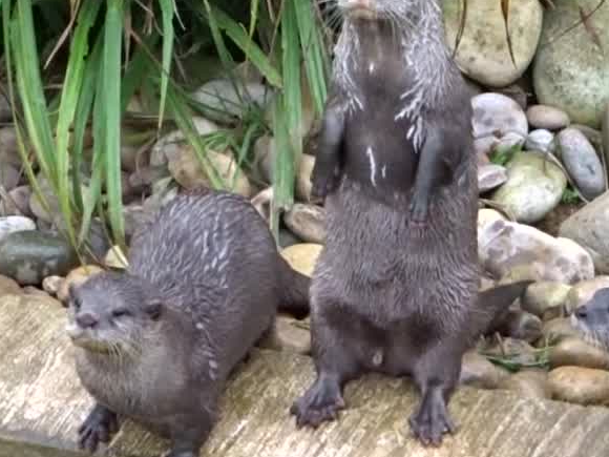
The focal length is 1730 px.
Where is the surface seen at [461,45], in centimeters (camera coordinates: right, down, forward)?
(36, -41, 390)

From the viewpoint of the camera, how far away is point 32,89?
3.39m

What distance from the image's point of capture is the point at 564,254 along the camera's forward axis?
344 centimetres

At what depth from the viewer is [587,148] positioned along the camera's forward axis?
3781mm

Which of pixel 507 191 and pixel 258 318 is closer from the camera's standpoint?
pixel 258 318

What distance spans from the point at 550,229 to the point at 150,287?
3.77 ft

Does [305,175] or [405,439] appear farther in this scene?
[305,175]

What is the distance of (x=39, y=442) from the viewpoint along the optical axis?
293 cm

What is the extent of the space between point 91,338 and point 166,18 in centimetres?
92

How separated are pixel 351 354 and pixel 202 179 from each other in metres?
0.85

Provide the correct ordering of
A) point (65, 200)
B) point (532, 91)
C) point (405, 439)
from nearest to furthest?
point (405, 439), point (65, 200), point (532, 91)

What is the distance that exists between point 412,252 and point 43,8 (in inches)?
53.2

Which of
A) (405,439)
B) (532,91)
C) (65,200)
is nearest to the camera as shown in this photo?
(405,439)

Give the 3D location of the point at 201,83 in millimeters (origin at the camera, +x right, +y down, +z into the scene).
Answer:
(-236, -331, 3939)

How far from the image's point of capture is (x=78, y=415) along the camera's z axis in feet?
9.68

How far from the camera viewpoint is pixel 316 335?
3.00 meters

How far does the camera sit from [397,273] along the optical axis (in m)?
2.96

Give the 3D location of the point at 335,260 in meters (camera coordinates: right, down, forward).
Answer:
(0.05, 0.05, 2.99)

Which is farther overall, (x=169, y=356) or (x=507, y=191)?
(x=507, y=191)

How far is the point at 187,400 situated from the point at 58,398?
0.27 metres

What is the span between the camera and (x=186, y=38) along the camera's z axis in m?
3.99

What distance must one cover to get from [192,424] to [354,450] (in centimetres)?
27

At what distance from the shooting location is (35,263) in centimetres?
352
